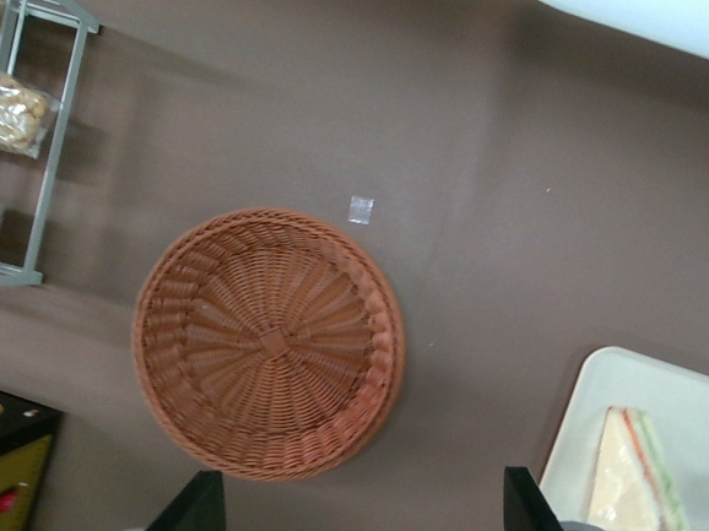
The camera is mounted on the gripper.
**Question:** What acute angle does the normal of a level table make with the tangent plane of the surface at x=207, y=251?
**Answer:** 33°.

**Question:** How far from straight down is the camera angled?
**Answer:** 7°.

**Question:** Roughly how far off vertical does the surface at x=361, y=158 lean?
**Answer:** 90°.

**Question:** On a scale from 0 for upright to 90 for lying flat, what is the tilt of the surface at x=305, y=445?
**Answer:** 38°.

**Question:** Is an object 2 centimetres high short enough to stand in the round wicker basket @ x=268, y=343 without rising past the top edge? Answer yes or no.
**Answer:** Yes.

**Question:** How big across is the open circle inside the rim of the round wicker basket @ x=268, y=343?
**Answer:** 27 centimetres.

